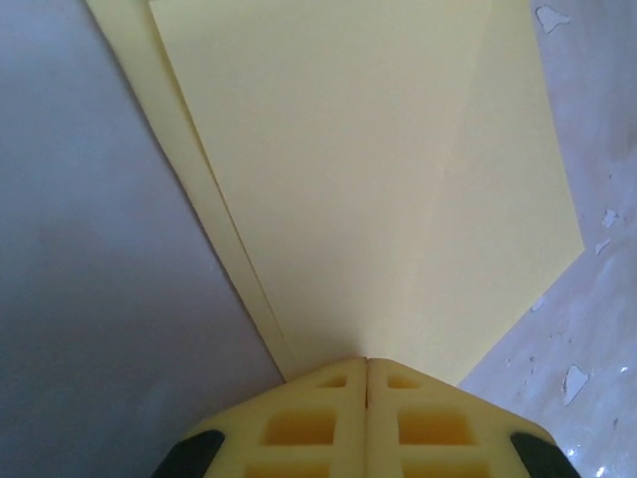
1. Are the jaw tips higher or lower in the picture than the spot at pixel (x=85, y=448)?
Higher
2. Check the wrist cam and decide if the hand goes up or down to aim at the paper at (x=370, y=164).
Up
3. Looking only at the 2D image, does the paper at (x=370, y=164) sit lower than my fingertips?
No
